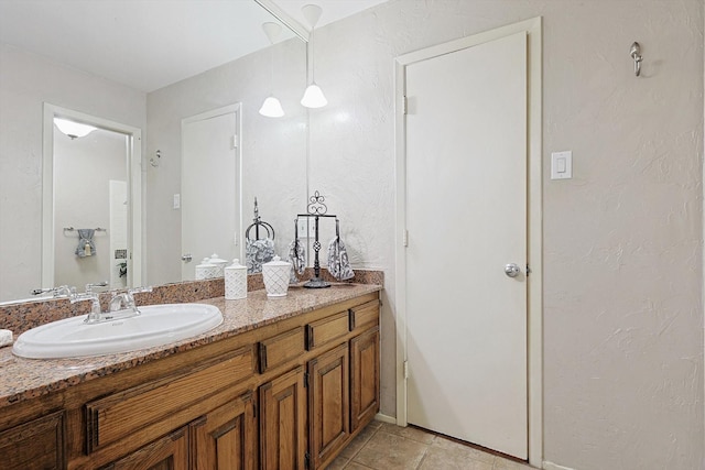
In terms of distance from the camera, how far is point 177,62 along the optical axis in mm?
1694

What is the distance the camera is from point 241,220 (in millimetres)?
2057

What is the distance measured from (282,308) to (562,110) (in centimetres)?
151

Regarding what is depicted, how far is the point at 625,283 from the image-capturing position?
4.96 ft

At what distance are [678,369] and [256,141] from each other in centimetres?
226

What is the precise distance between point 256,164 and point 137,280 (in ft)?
3.11

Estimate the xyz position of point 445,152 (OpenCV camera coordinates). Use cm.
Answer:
(49, -44, 191)

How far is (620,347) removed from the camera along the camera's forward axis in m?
1.52

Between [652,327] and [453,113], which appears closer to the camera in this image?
[652,327]

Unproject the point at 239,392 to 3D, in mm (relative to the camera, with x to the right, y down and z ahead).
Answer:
(-372, 519, 1188)

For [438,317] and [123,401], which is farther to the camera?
[438,317]

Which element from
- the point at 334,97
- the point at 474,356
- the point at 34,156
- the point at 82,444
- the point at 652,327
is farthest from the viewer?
the point at 334,97

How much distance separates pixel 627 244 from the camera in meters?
1.51

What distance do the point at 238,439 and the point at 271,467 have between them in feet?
0.72

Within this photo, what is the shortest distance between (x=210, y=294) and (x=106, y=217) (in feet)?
1.82

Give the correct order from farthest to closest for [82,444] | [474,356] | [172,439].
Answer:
1. [474,356]
2. [172,439]
3. [82,444]

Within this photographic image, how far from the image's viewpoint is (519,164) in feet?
5.62

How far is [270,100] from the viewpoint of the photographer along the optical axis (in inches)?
86.4

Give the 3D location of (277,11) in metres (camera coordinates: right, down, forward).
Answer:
(-0.45, -1.33, 2.14)

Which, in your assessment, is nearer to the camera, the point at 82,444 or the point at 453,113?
the point at 82,444

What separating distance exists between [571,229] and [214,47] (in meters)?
1.95

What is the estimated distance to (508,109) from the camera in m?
1.74

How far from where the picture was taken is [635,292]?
4.90 feet
